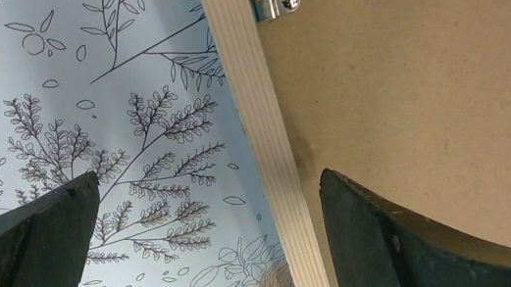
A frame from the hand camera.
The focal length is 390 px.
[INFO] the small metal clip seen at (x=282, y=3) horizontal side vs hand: right
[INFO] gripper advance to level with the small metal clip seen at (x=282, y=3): 3.7 centimeters
